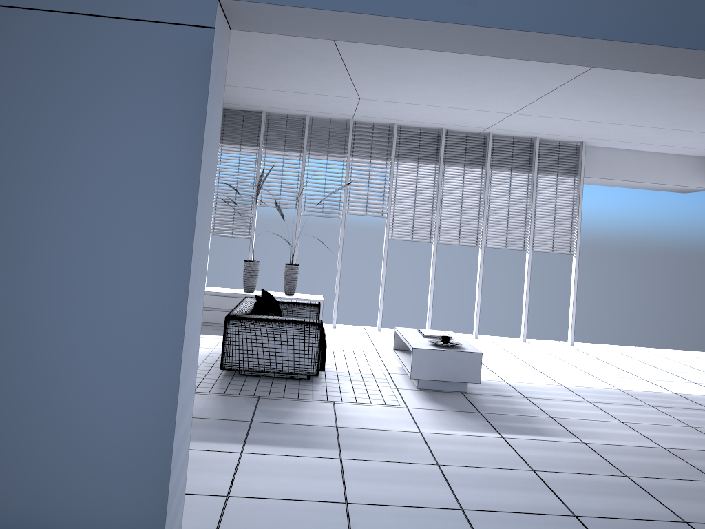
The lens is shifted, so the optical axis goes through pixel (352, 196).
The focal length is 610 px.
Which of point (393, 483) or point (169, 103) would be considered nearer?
point (169, 103)

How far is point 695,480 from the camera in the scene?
3.85 m

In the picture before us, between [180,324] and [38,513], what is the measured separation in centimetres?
95

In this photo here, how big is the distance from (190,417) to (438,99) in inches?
214

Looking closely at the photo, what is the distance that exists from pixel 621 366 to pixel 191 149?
684cm

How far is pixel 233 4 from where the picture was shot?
93.0 inches

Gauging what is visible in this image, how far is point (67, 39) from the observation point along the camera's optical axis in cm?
262

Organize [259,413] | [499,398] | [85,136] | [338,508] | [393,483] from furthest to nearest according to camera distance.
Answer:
[499,398], [259,413], [393,483], [338,508], [85,136]

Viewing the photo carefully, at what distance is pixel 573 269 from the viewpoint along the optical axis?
911 centimetres

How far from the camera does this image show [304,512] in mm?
2961

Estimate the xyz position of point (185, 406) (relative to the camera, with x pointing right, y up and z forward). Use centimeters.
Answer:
(-66, -82, 239)

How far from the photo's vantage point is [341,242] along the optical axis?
8833mm

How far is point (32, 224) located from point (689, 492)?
12.8 ft

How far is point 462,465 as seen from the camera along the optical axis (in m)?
3.77

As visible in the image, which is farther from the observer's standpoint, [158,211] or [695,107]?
[695,107]

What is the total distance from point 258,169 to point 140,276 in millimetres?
6281

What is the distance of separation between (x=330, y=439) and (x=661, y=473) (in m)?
2.15

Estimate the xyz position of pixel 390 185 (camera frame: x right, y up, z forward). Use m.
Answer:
(0.56, 0.17, 8.93)

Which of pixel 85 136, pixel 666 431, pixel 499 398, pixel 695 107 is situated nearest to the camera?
pixel 85 136

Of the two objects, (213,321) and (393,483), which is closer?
(393,483)

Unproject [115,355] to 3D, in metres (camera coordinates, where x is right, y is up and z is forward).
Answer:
(-1.00, -0.67, 2.56)

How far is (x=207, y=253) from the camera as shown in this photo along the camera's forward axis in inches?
102

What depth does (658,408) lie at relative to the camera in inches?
222
